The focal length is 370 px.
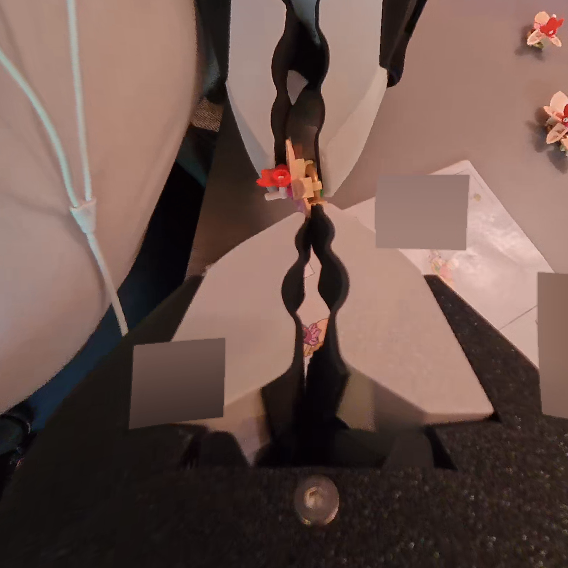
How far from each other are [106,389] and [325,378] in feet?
0.391

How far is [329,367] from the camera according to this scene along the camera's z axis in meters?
0.179

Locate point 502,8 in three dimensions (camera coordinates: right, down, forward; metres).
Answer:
(0.189, -0.238, 0.279)

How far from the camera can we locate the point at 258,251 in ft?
0.341

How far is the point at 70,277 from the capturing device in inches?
5.32

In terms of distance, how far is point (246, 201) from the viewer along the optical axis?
206 millimetres

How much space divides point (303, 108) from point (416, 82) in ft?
0.292

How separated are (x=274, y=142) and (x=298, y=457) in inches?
5.30

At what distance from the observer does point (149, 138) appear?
0.154 m

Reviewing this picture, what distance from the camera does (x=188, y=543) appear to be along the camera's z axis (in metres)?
0.051

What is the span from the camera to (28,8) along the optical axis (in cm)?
9.9

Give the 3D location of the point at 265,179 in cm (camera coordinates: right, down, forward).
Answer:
(-0.7, -4.4, 15.1)

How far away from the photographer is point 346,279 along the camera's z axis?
3.64 inches

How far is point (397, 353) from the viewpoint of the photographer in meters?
0.074

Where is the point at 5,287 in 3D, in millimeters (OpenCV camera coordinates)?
(-80, 0, 118)

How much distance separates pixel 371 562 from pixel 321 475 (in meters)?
0.011
